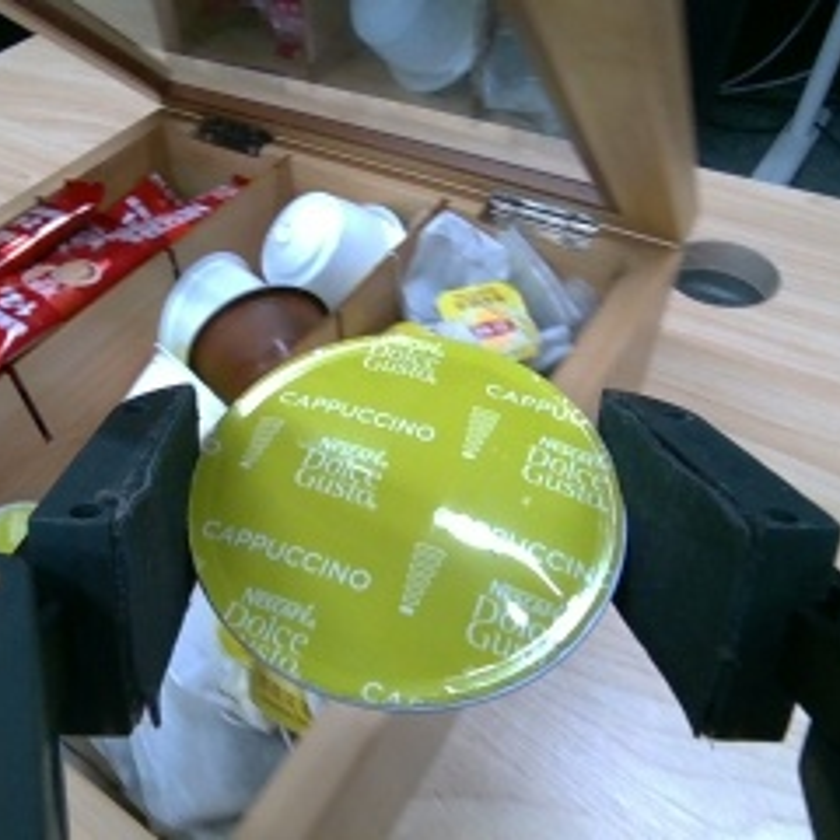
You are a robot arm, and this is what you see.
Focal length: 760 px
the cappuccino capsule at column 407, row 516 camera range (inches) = 3
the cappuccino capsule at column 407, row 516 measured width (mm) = 48
